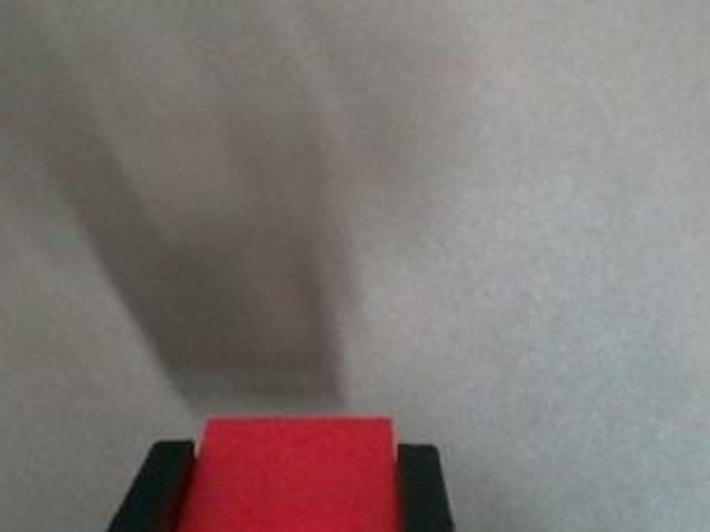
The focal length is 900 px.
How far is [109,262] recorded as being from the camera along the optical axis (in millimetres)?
188

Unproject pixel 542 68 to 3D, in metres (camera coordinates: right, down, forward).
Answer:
(0.037, -0.039, 0.173)

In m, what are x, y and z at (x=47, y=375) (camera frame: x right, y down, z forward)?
(-0.067, 0.024, 0.196)

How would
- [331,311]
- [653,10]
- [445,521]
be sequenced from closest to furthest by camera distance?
[445,521] → [653,10] → [331,311]

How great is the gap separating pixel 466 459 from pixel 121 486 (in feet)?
0.255

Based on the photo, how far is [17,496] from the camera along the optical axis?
0.678 ft

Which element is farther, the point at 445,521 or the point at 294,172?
the point at 294,172

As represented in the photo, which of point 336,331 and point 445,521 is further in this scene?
point 336,331

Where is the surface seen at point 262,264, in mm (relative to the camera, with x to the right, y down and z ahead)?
(-19, -1, 188)

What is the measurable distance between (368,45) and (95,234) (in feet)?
0.225

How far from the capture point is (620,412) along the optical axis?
19.9 centimetres

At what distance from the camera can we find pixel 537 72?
6.82 inches

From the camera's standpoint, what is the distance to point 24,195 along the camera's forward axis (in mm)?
182

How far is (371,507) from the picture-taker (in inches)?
5.57

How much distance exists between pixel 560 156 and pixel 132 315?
0.312ft

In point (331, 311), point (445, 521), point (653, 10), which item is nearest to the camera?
point (445, 521)

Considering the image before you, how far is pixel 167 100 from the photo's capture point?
0.175 m

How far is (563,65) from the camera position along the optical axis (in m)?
0.173

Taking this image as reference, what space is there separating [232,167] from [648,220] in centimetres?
8.6

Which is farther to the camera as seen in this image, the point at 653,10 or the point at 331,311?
the point at 331,311

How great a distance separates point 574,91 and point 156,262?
0.092 meters

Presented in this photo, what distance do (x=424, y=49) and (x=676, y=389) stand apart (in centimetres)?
9.3

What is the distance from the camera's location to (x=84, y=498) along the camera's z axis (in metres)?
0.207
